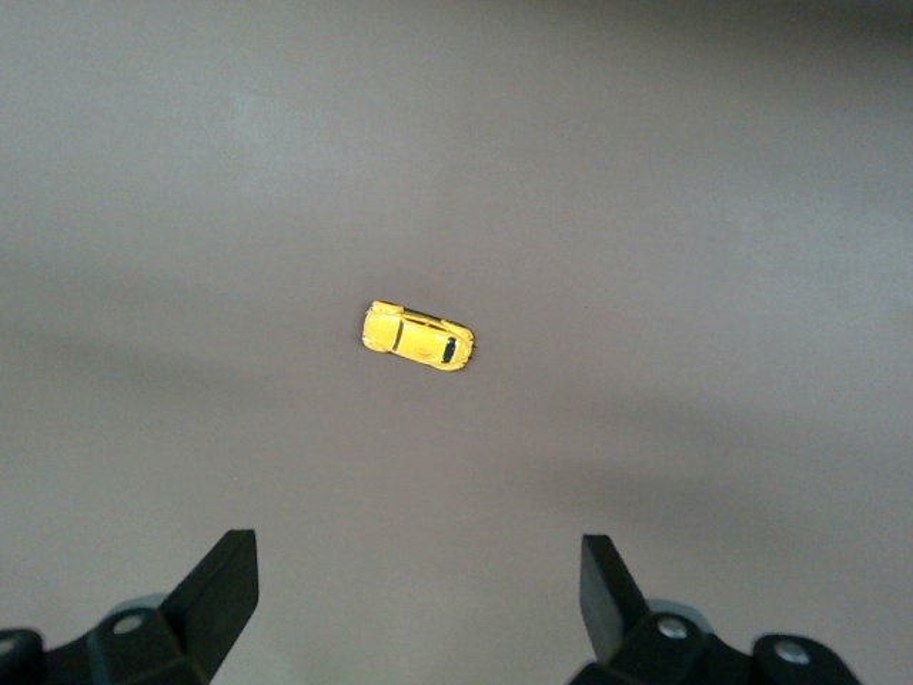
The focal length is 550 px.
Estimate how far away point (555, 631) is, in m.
0.60
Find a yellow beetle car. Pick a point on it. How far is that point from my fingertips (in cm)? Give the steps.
Where the fingertips would meet: pixel (423, 545), depth: about 16.4 cm
Yellow beetle car: pixel (432, 341), depth: about 51.7 cm
Ahead = object depth - fingertip depth = 51.7 - 16.4 = 35.3 cm
Right of the fingertips: about -1.4 cm
Down from the fingertips: about -6.2 cm
Distance = sqrt(ahead^2 + right^2 + down^2) = sqrt(35.3^2 + (-1.4)^2 + (-6.2)^2) = 35.9 cm
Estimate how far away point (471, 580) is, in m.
0.59
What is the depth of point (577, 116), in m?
0.51
